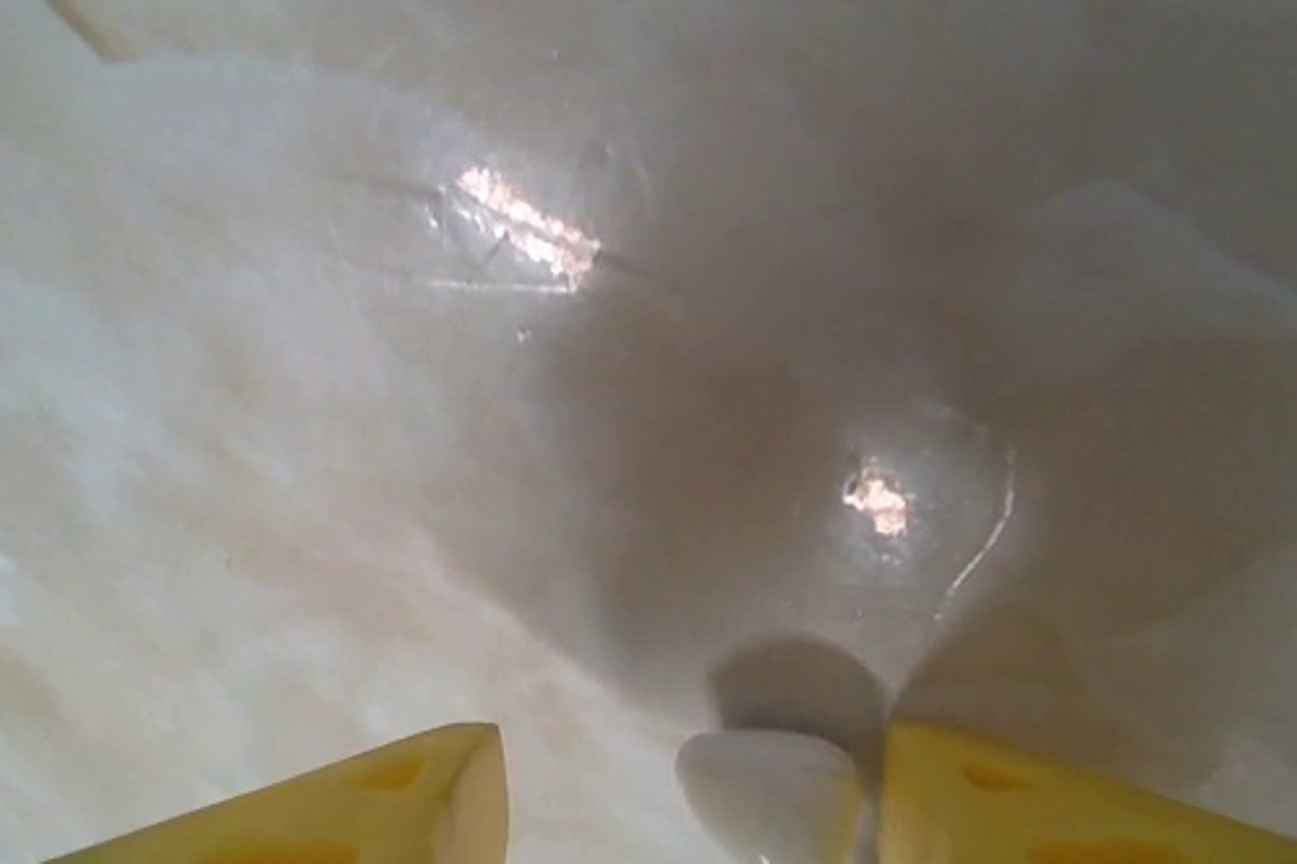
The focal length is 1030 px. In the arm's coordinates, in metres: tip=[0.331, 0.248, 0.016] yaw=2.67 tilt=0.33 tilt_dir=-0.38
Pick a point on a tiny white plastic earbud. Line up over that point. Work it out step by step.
Tiny white plastic earbud: at (776, 794)
Where the gripper would land: (694, 773)
Gap right in the image ≈ 0.008 m
Gap up in the image ≈ 0.002 m
Image right, in the arm's axes = (cos(yaw), sin(yaw)) = (cos(2.67), sin(2.67)) = (-0.891, 0.454)
Image up, in the arm's axes = (-sin(yaw), cos(yaw)) = (-0.454, -0.891)
Move = gap right × image right + gap up × image up = 0.008 × (-0.891, 0.454) + 0.002 × (-0.454, -0.891) = (-0.008, 0.002) m
Goal = tip + move = (0.331, 0.248) + (-0.008, 0.002) = (0.323, 0.250) m
Distance to move = √((-0.008)² + 0.002²) = 0.008 m
Lined up before moving (within 0.02 m)? 0.008 < 0.02, so yes
